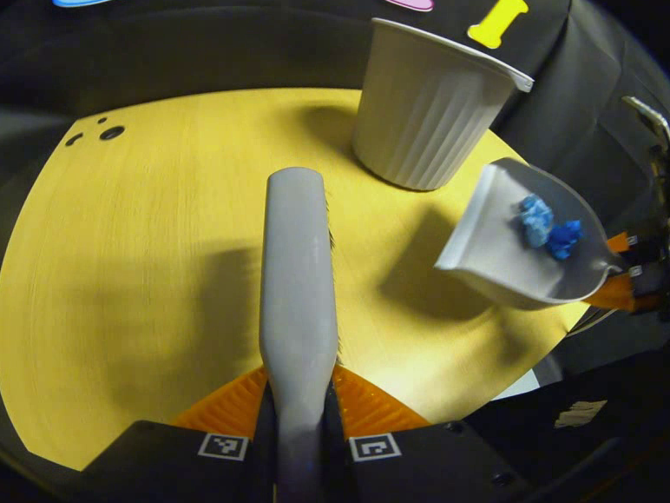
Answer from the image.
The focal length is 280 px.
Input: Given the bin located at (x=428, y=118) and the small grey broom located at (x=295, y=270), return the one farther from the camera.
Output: The bin
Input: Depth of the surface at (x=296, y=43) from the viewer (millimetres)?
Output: ~414 millimetres
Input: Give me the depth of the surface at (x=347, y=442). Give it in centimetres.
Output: ~7.1 centimetres
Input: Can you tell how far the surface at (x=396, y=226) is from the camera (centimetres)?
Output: ~34.5 centimetres
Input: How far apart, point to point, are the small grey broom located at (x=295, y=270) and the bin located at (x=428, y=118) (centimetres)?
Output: ~27.3 centimetres
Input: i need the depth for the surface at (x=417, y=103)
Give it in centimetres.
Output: ~26.7 centimetres
